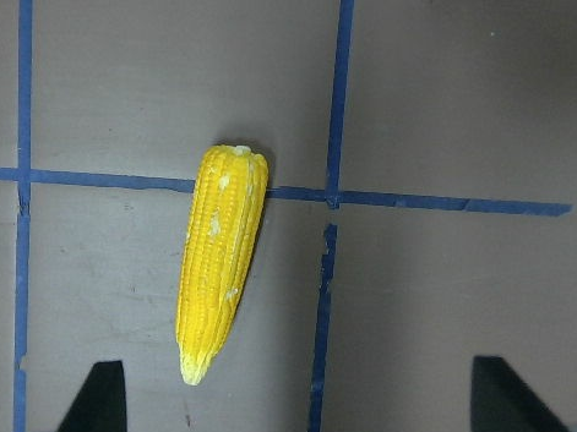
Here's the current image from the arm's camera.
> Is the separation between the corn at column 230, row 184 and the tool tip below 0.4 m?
yep
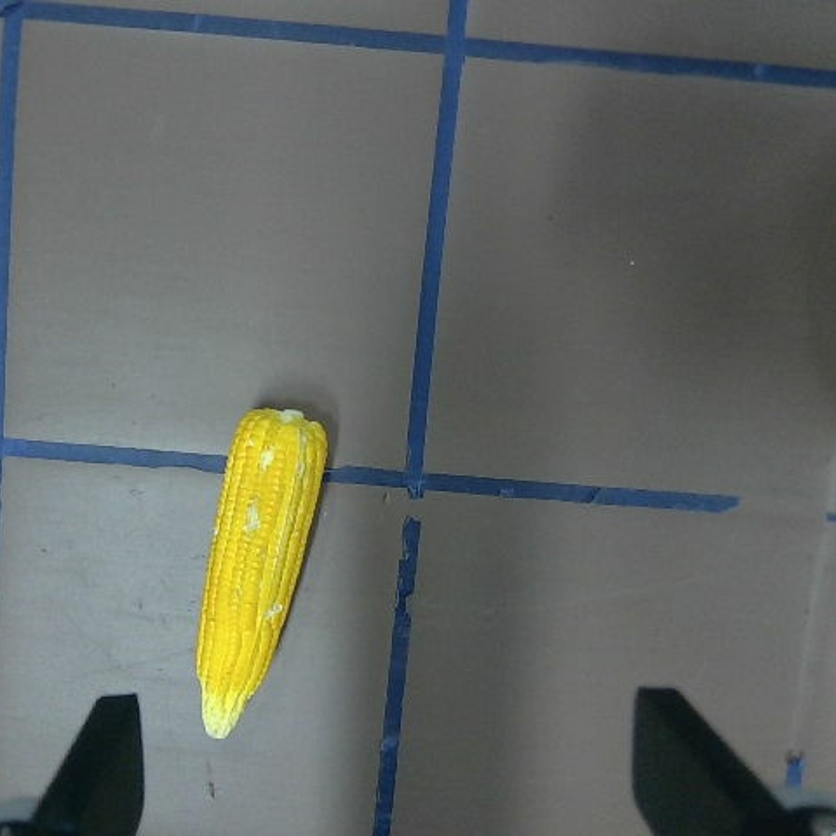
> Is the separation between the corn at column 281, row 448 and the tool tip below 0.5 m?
yep
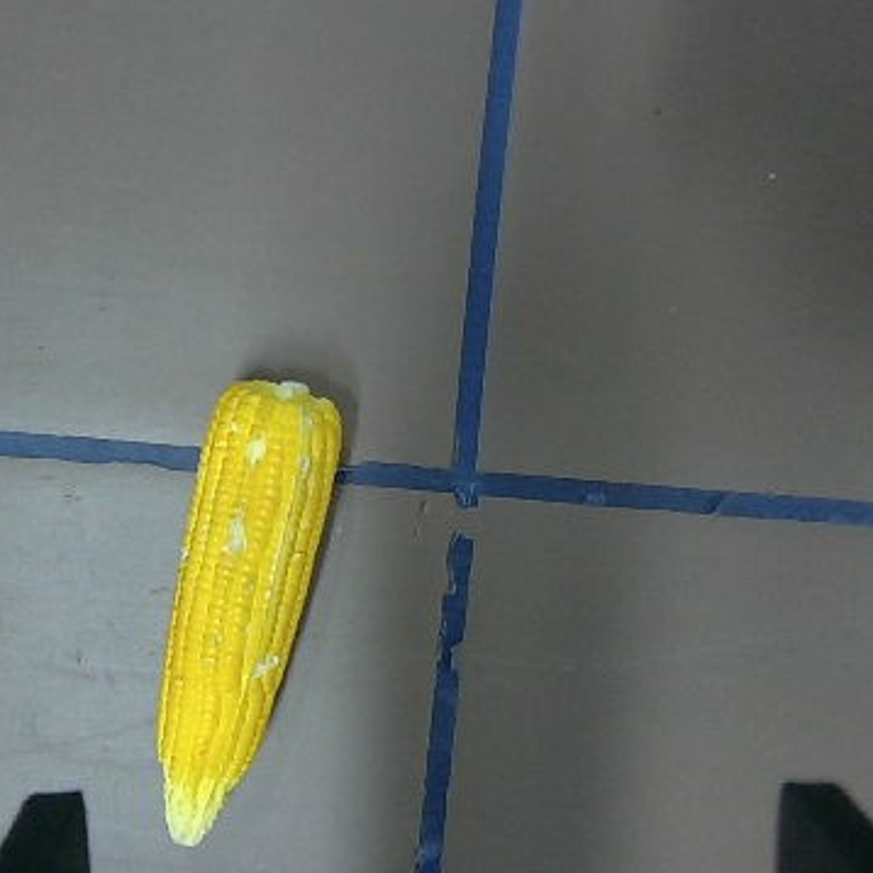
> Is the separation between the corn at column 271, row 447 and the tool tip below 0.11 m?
nope
